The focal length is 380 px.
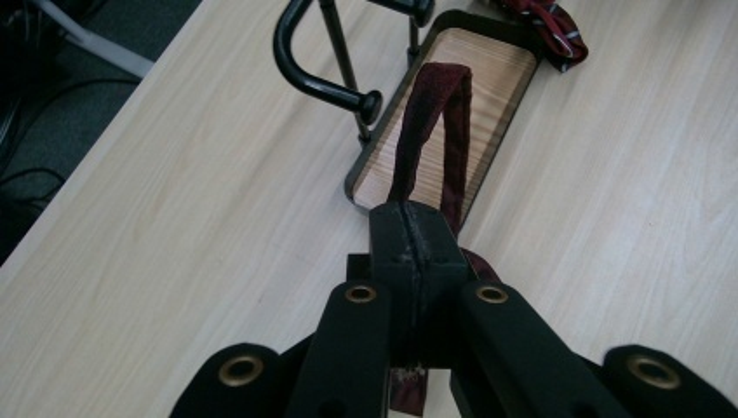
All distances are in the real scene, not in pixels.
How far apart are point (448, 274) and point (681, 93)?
35.1cm

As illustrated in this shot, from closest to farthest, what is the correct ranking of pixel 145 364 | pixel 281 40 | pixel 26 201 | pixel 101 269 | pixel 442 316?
pixel 442 316
pixel 281 40
pixel 145 364
pixel 101 269
pixel 26 201

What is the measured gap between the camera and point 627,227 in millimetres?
287

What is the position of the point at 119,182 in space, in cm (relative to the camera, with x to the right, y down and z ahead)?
(-24.9, -2.7, 37.4)

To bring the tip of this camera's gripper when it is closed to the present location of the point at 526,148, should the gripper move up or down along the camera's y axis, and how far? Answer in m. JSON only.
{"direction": "up", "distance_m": 0.058}

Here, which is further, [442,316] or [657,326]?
[657,326]

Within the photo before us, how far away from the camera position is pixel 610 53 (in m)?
0.330

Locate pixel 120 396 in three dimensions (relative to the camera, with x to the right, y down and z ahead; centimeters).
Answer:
(-20.7, 15.6, 31.2)

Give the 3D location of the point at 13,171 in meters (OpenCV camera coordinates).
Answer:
(-1.217, -0.129, 1.282)

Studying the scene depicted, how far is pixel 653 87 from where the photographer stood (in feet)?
1.034

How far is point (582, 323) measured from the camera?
0.896 ft

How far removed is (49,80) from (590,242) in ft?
5.886

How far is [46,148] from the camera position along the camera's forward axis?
128.8cm

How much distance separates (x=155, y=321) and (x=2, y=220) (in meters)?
1.171

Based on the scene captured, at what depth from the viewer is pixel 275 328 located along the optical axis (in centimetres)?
30.7

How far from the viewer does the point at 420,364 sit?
8.4 centimetres

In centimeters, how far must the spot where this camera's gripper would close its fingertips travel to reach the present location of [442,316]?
3.5

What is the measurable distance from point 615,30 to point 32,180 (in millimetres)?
1641

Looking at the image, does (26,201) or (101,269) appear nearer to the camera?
(101,269)

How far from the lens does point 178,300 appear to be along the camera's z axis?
0.328 metres

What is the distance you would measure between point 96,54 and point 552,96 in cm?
161.3

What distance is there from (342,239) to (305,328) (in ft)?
0.254

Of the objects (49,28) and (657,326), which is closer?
(657,326)

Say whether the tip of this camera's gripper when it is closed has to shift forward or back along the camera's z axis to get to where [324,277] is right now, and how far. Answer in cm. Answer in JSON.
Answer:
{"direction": "forward", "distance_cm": 19.9}

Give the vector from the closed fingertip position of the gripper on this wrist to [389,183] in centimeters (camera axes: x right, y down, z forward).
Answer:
(0.7, -2.9, 20.3)

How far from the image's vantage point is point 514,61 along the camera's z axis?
1.094 feet

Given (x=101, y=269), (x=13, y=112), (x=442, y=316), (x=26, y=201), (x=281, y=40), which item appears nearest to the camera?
(x=442, y=316)
